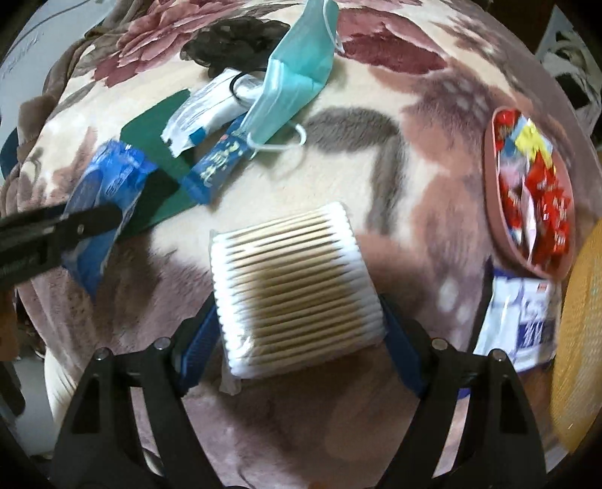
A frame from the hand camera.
Operator: depth from camera for the pale teal pleated face mask seen at 297,72
Report lengths in cm. Roughly is fine. Just the number.
Robot: 15
Operator: Tell me how far it is between pixel 389,179 and the small blue printed packet seen at 218,166. Report lengths in cm. Roughly is fine. Just the number.
Robot: 11
Operator: Checking: how far is pixel 395,213 from my camera right now, in cm? Roughly is fine. Just the number.
Robot: 13
Operator: How much distance separates the camera from pixel 110,201, in cm? Roughly is fine. Just the number.
Robot: 12
Operator: Please tell me the depth of the small blue printed packet seen at 218,166 as seen from the camera. Report lengths in cm. Roughly is fine. Just the number.
Robot: 14
Operator: what is distance of pixel 330,92 to the camera
Report lengths in cm. Roughly is fine. Just the number.
Robot: 16
